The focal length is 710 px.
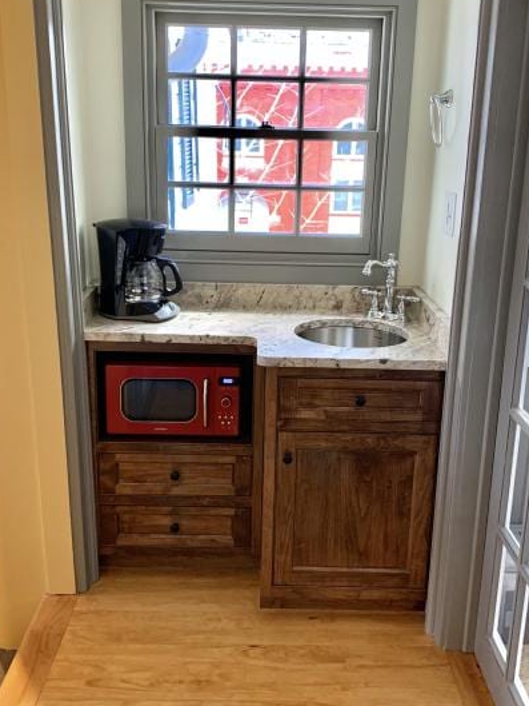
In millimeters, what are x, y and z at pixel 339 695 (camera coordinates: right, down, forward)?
(218, 1000, 2089)

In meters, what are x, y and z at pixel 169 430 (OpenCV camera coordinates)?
(-0.33, 0.27, 2.50)

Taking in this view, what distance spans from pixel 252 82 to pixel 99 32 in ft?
1.88

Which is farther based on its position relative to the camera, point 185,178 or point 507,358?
point 185,178

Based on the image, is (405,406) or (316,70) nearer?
(405,406)

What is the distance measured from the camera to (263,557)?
7.83 feet

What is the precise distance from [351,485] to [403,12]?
1.64 meters

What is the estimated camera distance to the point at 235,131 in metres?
2.69

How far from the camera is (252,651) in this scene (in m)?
2.26

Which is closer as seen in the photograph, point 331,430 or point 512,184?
point 512,184

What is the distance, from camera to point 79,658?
2.21 metres

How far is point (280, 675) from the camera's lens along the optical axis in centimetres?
216

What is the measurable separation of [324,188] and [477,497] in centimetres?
129

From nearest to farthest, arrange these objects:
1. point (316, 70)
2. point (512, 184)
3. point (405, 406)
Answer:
point (512, 184), point (405, 406), point (316, 70)

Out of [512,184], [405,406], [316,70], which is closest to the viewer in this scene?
[512,184]

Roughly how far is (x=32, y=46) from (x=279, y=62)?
0.97m

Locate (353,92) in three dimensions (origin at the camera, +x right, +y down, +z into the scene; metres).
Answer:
(0.34, -0.98, 2.66)

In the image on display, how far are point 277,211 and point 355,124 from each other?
0.44 meters

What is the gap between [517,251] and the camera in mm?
1915

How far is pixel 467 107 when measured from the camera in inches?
85.4

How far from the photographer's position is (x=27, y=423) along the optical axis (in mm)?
2349

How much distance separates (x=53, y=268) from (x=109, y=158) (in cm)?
65

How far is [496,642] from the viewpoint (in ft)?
6.86
